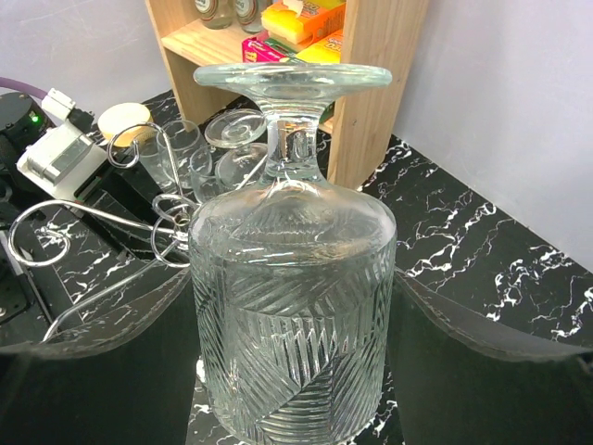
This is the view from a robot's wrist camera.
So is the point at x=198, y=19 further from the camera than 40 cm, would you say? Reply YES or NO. YES.
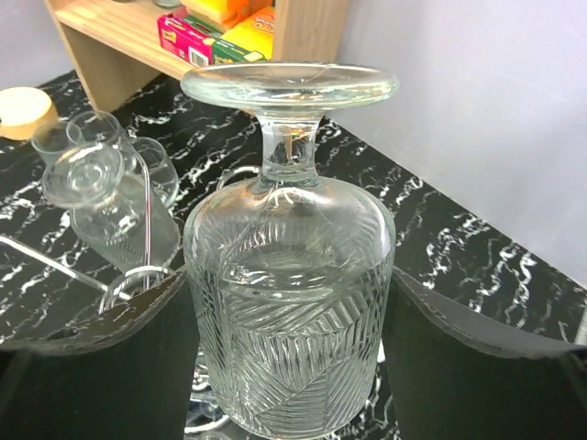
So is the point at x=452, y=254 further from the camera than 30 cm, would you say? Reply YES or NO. YES.
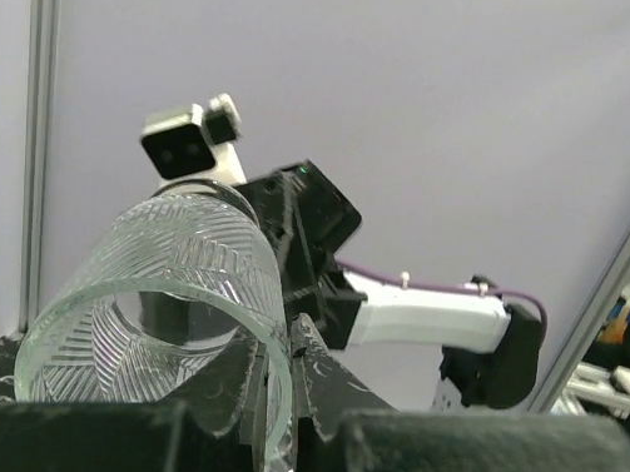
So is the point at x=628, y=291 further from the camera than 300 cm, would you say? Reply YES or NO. NO.
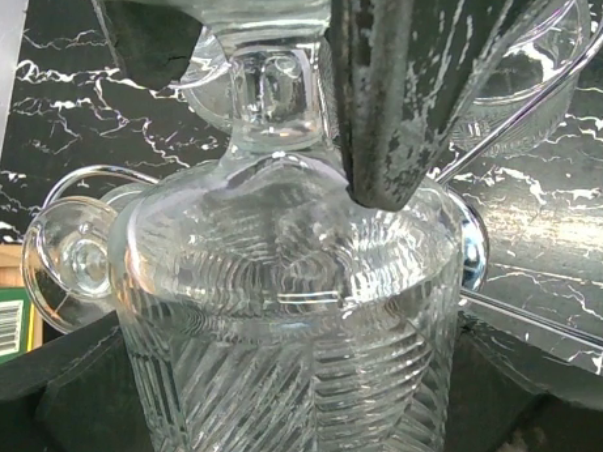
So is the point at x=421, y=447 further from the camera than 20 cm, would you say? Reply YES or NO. NO.
